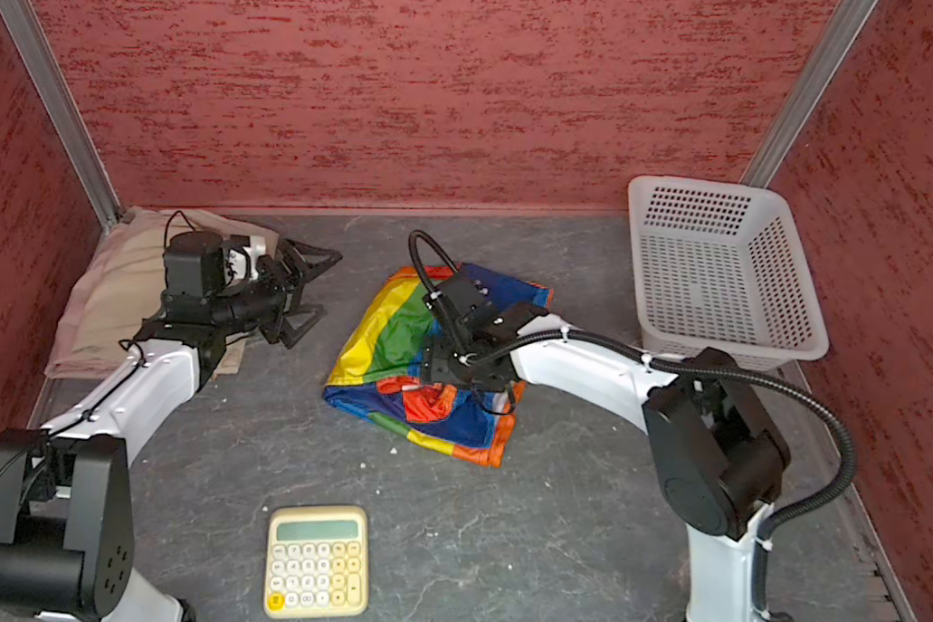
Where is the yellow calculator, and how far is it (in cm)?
(317, 558), 82.2 cm
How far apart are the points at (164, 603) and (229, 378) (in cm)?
40.4
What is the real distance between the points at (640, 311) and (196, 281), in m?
0.64
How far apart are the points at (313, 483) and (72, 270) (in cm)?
56.6
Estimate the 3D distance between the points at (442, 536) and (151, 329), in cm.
46.3
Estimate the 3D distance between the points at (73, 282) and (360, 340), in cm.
50.9
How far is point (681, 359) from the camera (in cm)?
56.2
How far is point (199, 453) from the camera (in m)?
0.94
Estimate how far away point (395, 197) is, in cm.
127.3
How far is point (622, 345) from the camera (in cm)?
61.2
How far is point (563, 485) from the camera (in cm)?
91.1
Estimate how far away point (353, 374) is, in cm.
94.8
